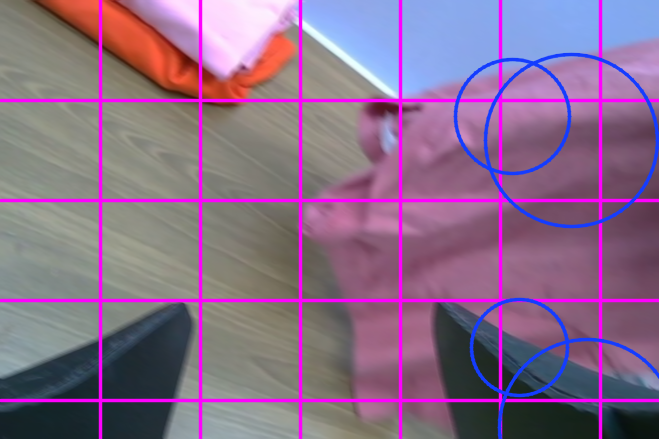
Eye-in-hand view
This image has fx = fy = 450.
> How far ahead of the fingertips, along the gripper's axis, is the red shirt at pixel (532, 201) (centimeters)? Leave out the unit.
12.7
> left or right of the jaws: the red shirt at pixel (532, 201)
right
